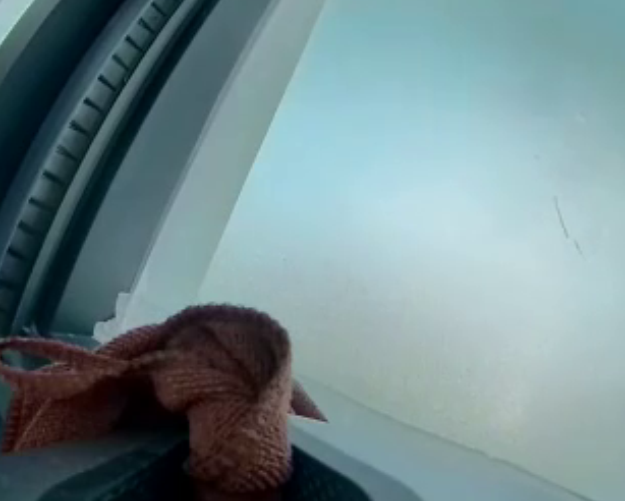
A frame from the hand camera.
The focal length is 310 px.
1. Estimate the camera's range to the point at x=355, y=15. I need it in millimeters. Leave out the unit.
209
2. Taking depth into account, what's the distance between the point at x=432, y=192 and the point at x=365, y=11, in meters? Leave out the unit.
0.159
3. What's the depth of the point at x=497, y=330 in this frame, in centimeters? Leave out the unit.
14.0
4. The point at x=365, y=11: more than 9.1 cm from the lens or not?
yep
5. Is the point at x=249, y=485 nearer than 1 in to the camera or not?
nope
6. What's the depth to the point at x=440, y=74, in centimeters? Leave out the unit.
18.3
